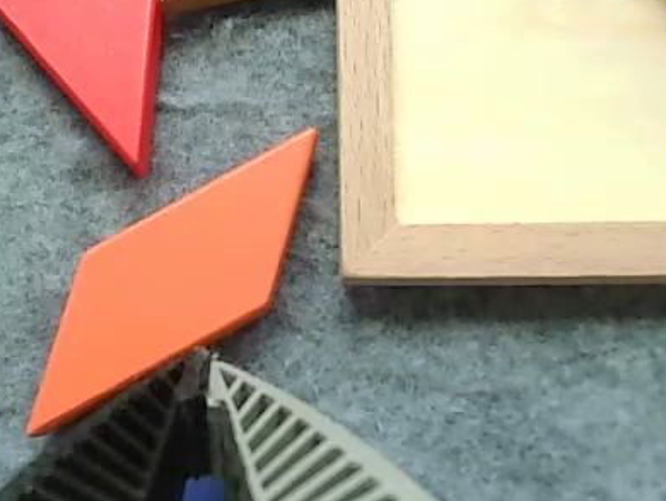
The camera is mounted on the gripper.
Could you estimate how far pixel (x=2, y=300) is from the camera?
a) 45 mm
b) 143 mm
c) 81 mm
b
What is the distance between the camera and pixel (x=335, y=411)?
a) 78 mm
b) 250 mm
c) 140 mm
c
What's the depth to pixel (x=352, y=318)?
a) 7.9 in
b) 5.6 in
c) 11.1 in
b
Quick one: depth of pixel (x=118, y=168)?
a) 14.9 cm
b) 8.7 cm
a
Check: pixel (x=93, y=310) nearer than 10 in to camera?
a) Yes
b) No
a
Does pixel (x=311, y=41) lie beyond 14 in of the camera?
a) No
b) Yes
a
